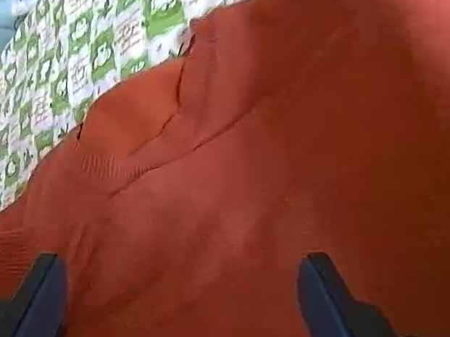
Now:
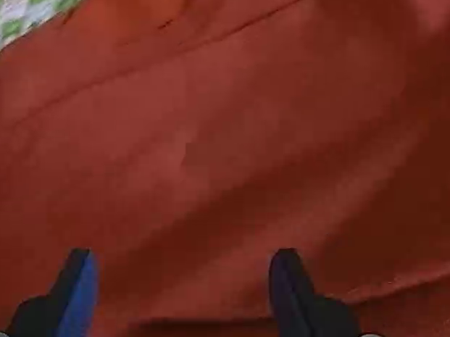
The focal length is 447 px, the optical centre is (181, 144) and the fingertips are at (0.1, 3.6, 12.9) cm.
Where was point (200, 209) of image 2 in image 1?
[227, 308]
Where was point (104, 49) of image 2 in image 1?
[118, 157]
